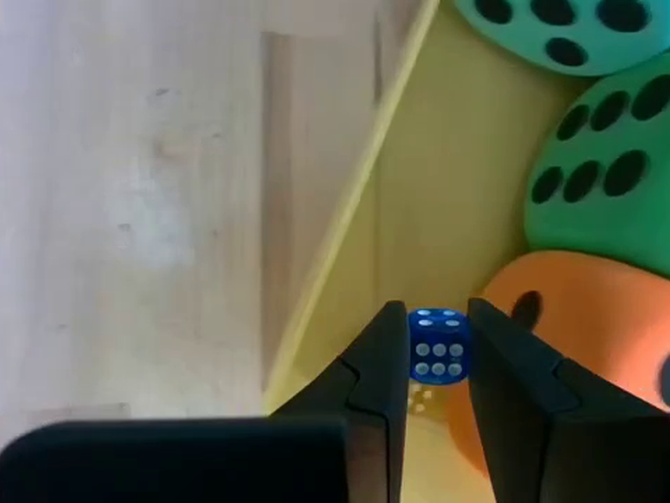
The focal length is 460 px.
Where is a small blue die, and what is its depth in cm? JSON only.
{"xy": [440, 326], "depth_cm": 10.3}
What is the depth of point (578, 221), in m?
0.158
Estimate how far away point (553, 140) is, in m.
0.192
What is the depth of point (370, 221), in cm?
18.6
